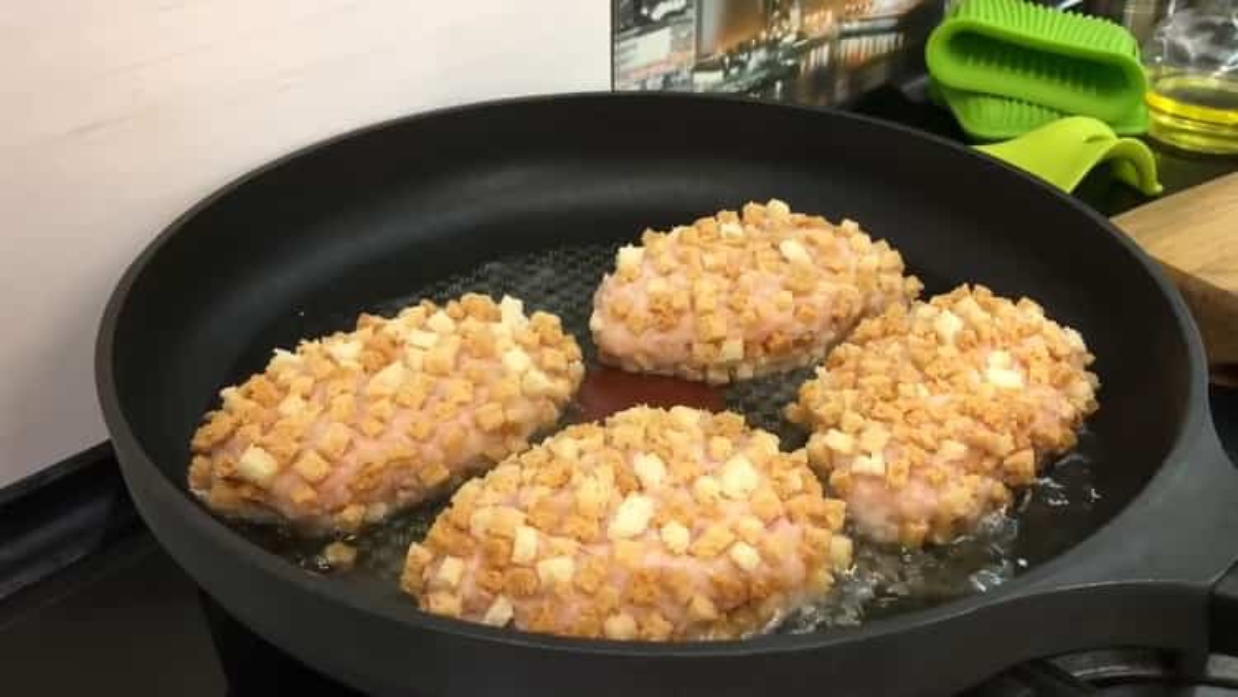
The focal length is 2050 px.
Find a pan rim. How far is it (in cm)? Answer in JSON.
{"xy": [598, 644], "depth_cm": 46.9}
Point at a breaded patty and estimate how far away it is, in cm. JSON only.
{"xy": [636, 532], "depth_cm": 54.5}
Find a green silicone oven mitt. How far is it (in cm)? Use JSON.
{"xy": [1017, 114], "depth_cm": 79.7}
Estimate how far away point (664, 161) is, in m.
0.712
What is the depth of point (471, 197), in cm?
69.1
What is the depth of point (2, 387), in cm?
59.1
